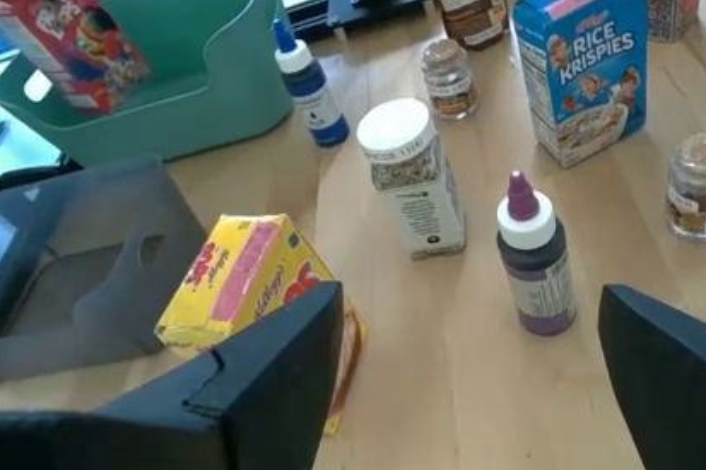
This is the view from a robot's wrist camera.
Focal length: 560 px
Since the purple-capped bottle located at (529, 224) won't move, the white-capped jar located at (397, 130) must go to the right in the image to meet it.
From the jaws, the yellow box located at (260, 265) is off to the left as seen in the photo.
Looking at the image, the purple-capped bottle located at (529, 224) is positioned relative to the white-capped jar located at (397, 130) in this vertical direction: down.
